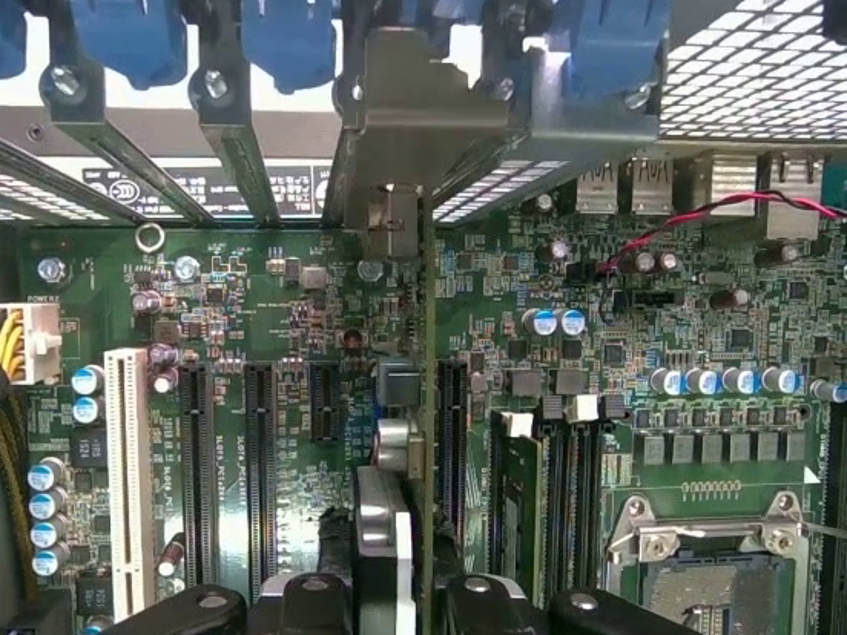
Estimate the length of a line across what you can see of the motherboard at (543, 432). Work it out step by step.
Real span ~ 27.5 cm
Edges: (29, 403), (830, 449)
Span in the image = sqrt((830 - 29)**2 + (449 - 403)**2) = 802 px
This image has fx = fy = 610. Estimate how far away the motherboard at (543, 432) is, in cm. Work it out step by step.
Distance from the camera = focal length * real span / span in the image = 610 * 27.5 / 802 = 20.9 cm
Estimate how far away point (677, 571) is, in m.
0.210
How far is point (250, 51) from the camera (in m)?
0.075
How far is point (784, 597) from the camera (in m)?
0.216
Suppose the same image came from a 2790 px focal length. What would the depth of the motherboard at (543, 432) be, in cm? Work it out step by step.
Distance from the camera = focal length * real span / span in the image = 2790 * 27.5 / 802 = 95.7 cm
